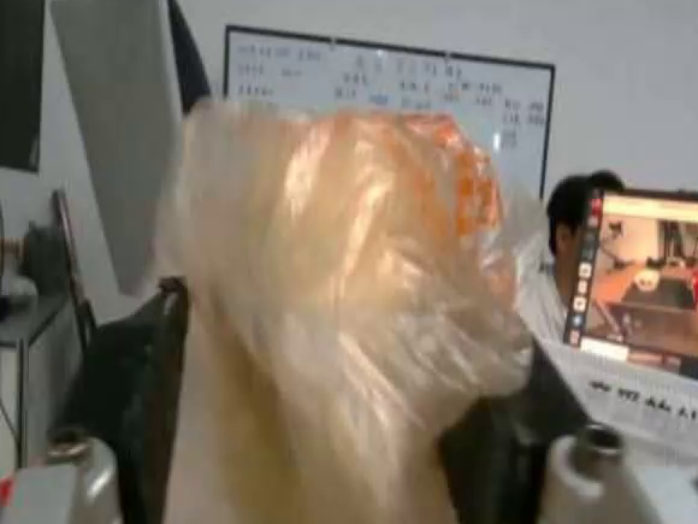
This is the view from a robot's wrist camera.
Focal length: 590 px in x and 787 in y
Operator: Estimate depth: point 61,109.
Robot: approximately 254.4 centimetres
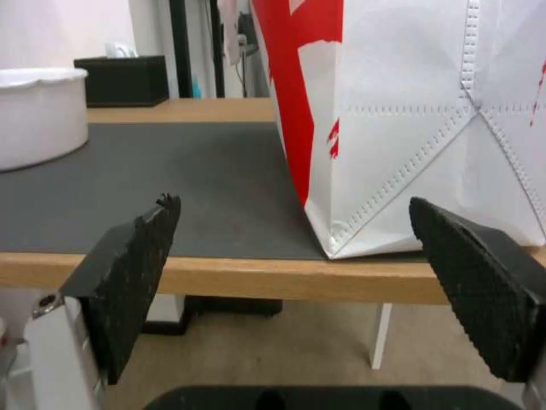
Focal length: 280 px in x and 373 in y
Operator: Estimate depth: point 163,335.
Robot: approximately 120.1 centimetres
